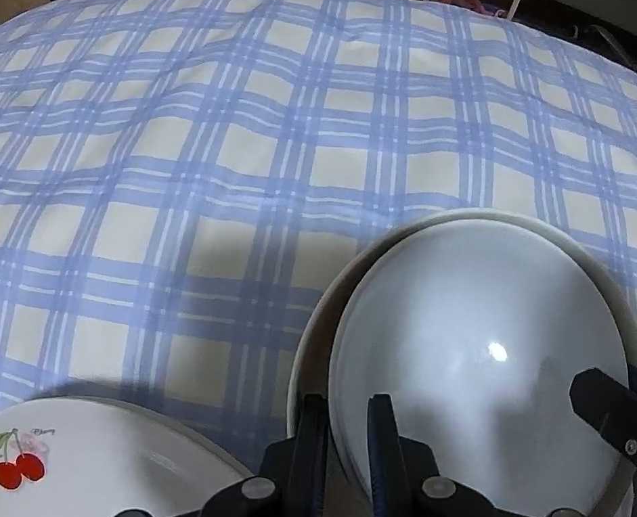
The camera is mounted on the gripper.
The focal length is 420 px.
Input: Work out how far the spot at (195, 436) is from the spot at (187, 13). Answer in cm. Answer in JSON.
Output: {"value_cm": 30.7}
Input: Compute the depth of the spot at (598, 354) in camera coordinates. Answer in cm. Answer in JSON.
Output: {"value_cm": 12.8}
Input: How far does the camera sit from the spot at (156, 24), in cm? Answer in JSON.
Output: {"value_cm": 27.8}
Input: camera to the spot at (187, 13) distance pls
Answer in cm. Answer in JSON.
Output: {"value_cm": 28.3}
